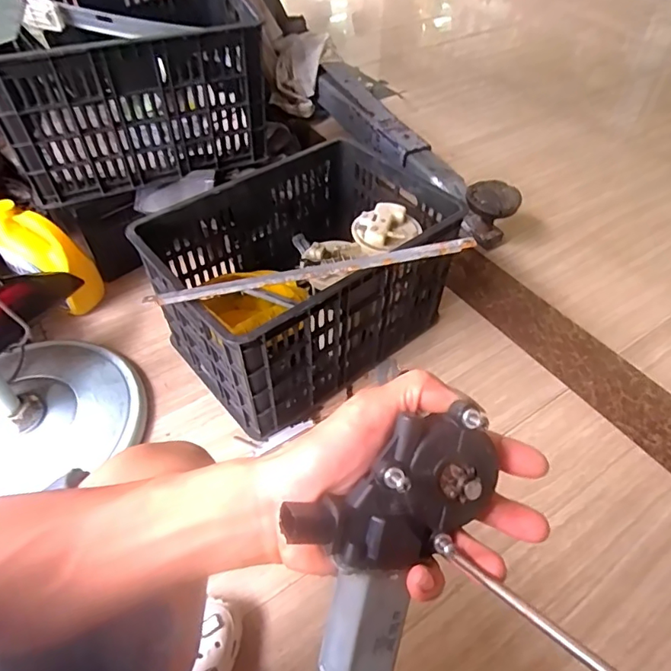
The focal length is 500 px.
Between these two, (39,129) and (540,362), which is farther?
(540,362)

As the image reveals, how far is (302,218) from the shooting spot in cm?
107.6

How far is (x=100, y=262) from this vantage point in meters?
1.171

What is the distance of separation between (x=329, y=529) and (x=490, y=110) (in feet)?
6.078

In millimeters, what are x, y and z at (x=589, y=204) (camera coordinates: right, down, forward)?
(670, -346, 1325)

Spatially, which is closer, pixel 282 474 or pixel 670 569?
pixel 282 474

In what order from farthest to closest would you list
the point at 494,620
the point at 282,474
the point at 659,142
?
the point at 659,142, the point at 494,620, the point at 282,474

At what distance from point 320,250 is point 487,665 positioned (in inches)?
25.60

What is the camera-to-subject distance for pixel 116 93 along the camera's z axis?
849 millimetres

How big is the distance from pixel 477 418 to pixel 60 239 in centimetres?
99.9

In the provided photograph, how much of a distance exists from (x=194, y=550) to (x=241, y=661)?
510 mm

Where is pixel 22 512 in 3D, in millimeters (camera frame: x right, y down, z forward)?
(-178, 101, 281)

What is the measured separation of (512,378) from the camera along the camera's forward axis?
0.958 m

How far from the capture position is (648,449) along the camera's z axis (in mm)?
863

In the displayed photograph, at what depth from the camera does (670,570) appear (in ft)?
2.343

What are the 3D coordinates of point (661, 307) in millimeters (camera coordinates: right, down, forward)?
(694, -60, 1065)

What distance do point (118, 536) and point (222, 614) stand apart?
0.452m

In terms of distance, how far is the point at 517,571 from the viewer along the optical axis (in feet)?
2.395

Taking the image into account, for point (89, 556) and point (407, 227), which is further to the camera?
point (407, 227)

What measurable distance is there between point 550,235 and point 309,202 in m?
0.617

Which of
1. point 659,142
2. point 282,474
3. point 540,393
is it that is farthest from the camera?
point 659,142

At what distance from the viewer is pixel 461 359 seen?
983mm

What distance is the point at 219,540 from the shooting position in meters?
0.256
